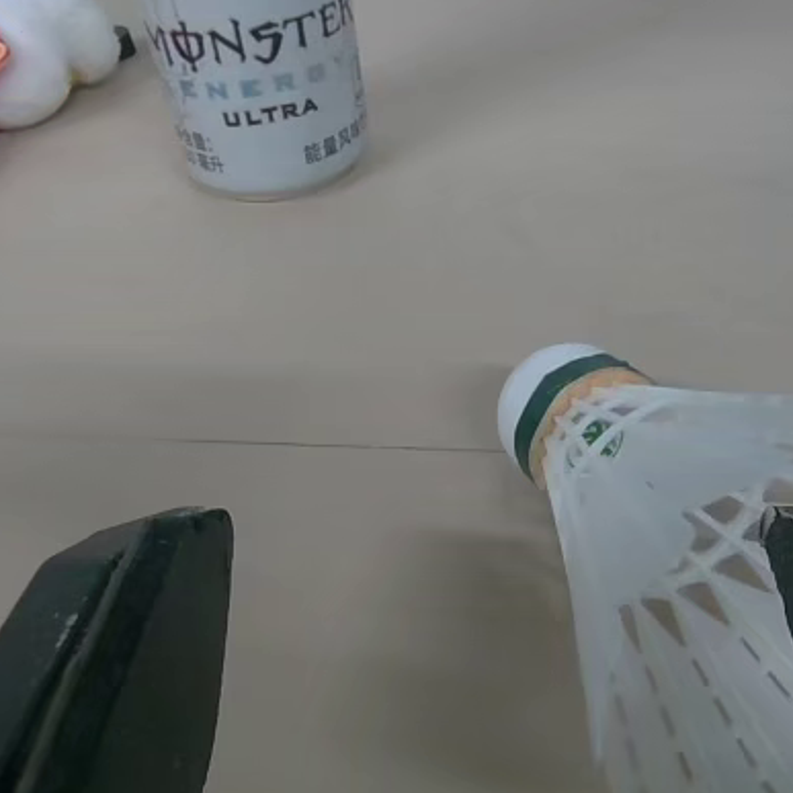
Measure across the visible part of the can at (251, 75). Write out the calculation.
Actual size ≈ 5.4 cm
Opposite edges: (166, 87), (359, 61)
Size in pixels = √((359 - 166)² + (87 - 61)²) = 195 px
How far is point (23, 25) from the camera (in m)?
0.267
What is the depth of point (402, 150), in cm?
22.9
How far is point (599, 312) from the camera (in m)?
0.167
